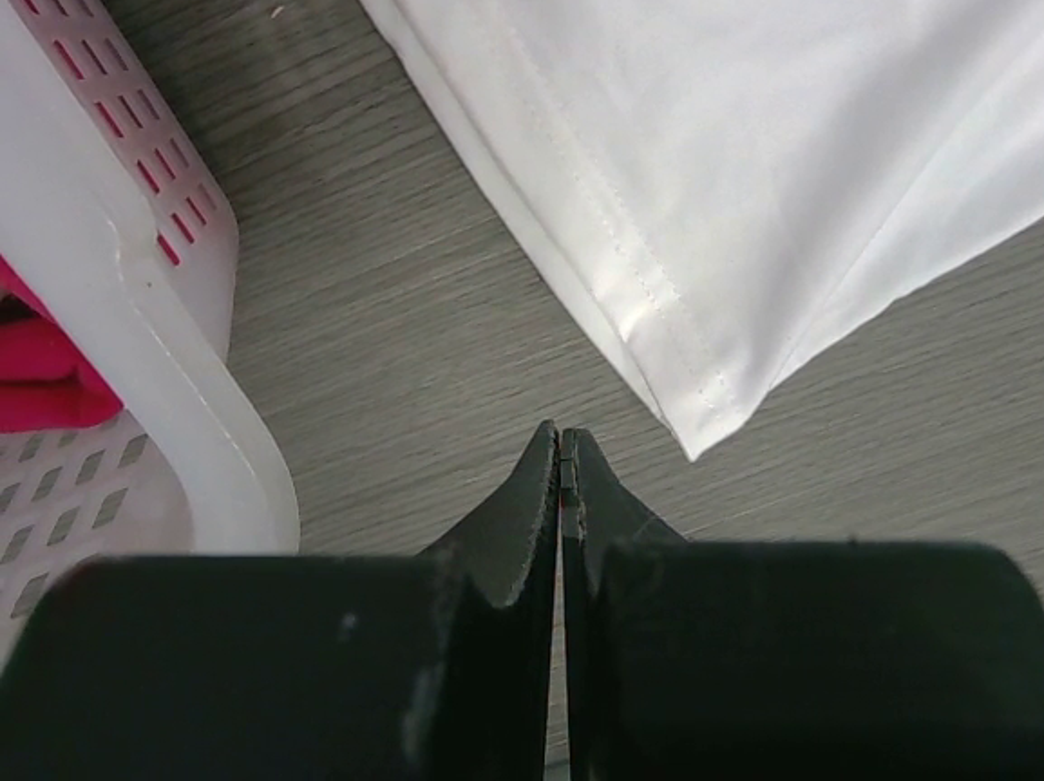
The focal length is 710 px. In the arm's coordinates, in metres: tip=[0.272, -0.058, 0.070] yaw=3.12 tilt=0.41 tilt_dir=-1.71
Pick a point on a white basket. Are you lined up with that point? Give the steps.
White basket: at (118, 228)
Where the gripper would land: (555, 320)
Offset right in the picture ≈ -0.050 m
Offset up in the picture ≈ 0.061 m
Picture right, in the arm's axes = (cos(yaw), sin(yaw)) = (cos(3.12), sin(3.12)) = (-1.000, 0.022)
Picture up, in the arm's axes = (-sin(yaw), cos(yaw)) = (-0.022, -1.000)
Move = offset right × picture right + offset up × picture up = -0.050 × (-1.000, 0.022) + 0.061 × (-0.022, -1.000) = (0.049, -0.062) m
New position = tip + move = (0.272, -0.058) + (0.049, -0.062) = (0.321, -0.120) m
Distance to move = √(0.049² + (-0.062)²) = 0.079 m
Lined up (within 0.02 m)? 0.079 ≥ 0.02, so no
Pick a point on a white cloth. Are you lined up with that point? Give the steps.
White cloth: at (742, 125)
Where the gripper would land: (555, 320)
Offset right in the picture ≈ 0.047 m
Offset up in the picture ≈ 0.055 m
Picture right, in the arm's axes = (cos(yaw), sin(yaw)) = (cos(3.12), sin(3.12)) = (-1.000, 0.022)
Picture up, in the arm's axes = (-sin(yaw), cos(yaw)) = (-0.022, -1.000)
Move = offset right × picture right + offset up × picture up = 0.047 × (-1.000, 0.022) + 0.055 × (-0.022, -1.000) = (-0.048, -0.054) m
New position = tip + move = (0.272, -0.058) + (-0.048, -0.054) = (0.224, -0.112) m
Distance to move = √((-0.048)² + (-0.054)²) = 0.072 m
Lined up (within 0.02 m)? 0.072 ≥ 0.02, so no
